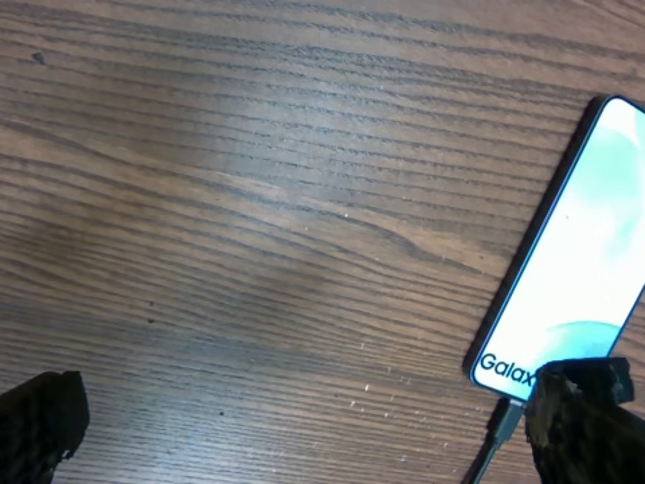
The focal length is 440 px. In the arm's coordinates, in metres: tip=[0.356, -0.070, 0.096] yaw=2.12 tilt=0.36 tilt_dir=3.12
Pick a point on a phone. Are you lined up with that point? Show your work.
Phone: at (633, 167)
Going straight down, the gripper lands at: (238, 282)
Gap right in the image ≈ 0.195 m
Gap up in the image ≈ 0.054 m
Image right, in the arm's axes = (cos(yaw), sin(yaw)) = (cos(2.12), sin(2.12)) = (-0.522, 0.853)
Image up, in the arm's axes = (-sin(yaw), cos(yaw)) = (-0.853, -0.522)
Move = gap right × image right + gap up × image up = 0.195 × (-0.522, 0.853) + 0.054 × (-0.853, -0.522) = (-0.148, 0.138) m
Goal = tip + move = (0.356, -0.070) + (-0.148, 0.138) = (0.208, 0.068) m
Distance to move = √((-0.148)² + 0.138²) = 0.202 m
Lined up (within 0.02 m)? 0.202 ≥ 0.02, so no
